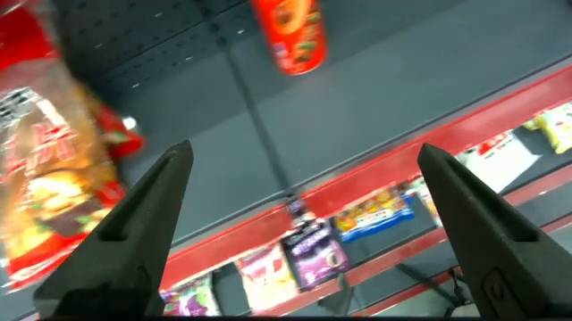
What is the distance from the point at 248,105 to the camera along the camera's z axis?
14.97 inches

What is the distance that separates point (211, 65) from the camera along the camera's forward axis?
45.1 centimetres

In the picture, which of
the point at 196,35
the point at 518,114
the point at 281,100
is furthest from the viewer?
the point at 196,35

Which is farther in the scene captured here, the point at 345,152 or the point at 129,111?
the point at 129,111

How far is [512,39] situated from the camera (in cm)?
30.9

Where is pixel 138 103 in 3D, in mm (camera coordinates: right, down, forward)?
(-236, -100, 459)

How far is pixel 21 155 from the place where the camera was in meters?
0.305

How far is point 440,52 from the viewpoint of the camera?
0.330 m

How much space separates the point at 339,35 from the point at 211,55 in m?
0.203

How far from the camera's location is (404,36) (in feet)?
1.181

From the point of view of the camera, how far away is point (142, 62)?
448 millimetres

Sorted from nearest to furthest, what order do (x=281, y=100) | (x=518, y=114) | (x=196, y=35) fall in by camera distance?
(x=518, y=114) < (x=281, y=100) < (x=196, y=35)

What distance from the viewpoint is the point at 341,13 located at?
0.418m

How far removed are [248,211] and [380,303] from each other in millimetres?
831

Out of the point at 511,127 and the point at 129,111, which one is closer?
the point at 511,127

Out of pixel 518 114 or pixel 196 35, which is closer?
pixel 518 114

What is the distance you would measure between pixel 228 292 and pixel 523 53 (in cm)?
67.6

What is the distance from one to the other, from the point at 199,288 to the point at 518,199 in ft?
2.439

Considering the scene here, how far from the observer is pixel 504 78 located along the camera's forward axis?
28.9 centimetres

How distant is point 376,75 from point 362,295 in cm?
83.1

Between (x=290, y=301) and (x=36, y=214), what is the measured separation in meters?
0.499

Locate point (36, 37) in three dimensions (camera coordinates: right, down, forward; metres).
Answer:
(-0.269, -0.139, 0.310)

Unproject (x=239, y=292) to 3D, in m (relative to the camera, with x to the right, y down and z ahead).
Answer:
(-0.111, 0.290, 0.674)
